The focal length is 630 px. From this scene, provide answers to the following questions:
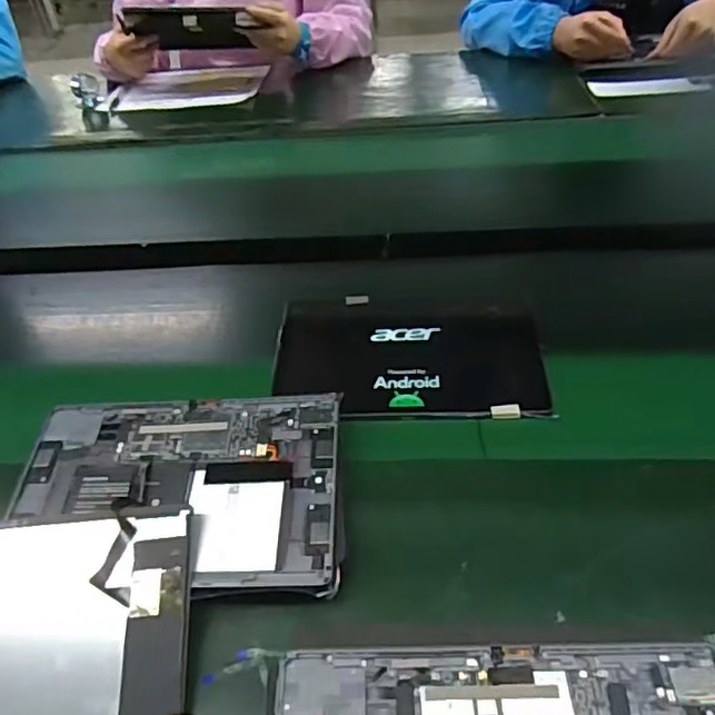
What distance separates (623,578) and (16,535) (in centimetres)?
43.5

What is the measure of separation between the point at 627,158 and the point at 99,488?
121.2 centimetres

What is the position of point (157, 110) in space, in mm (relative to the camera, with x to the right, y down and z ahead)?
(-353, -435, 1115)

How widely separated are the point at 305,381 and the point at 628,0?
3.758 feet

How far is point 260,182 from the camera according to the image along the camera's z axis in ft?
4.558

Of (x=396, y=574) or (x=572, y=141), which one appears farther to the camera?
(x=572, y=141)

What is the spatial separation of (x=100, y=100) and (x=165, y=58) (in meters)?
0.303

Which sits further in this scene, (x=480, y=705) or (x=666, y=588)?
(x=666, y=588)

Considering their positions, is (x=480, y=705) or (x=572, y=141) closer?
(x=480, y=705)

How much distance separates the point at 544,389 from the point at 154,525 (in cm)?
34.7

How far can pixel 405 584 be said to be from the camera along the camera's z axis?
44.4 centimetres

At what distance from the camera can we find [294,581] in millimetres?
440

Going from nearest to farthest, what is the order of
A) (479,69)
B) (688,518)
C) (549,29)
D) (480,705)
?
(480,705) < (688,518) < (549,29) < (479,69)

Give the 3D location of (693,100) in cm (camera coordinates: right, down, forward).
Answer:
(60.6, -46.4, 115.2)

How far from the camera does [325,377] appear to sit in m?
0.594

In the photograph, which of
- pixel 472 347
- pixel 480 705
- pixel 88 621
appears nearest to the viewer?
pixel 480 705

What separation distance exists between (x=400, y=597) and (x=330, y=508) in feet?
0.263

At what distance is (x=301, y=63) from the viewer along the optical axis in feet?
3.955

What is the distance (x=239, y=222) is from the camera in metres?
1.438

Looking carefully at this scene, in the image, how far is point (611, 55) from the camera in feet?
3.618

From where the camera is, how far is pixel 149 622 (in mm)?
424

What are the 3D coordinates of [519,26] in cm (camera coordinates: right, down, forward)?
(29.8, -61.0, 117.0)

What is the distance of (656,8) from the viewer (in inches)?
49.33
